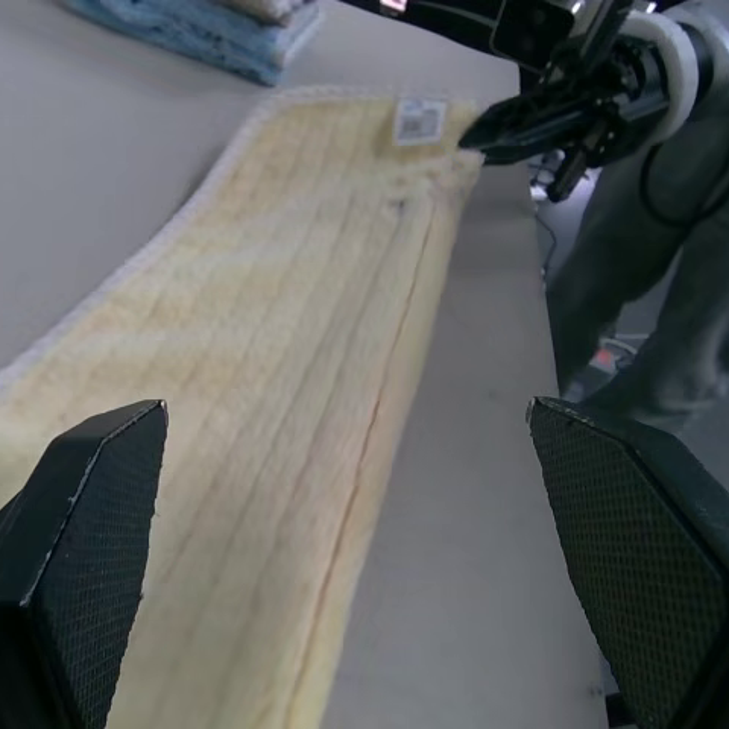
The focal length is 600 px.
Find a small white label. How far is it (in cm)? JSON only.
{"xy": [421, 117], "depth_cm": 37.6}
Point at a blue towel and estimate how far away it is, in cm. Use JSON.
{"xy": [205, 31], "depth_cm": 37.7}
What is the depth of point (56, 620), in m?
0.061
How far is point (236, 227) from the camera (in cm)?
26.2
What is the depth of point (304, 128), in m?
0.343
